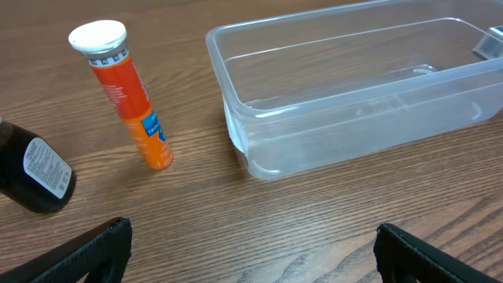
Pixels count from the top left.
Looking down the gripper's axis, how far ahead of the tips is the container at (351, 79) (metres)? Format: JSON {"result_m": 0.274}
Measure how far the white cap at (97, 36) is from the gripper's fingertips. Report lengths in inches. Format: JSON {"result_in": 6.0}
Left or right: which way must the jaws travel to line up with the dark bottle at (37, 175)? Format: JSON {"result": "left"}
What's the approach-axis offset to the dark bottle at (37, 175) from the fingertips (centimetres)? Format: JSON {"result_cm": 10.0}
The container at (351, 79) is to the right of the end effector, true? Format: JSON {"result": true}
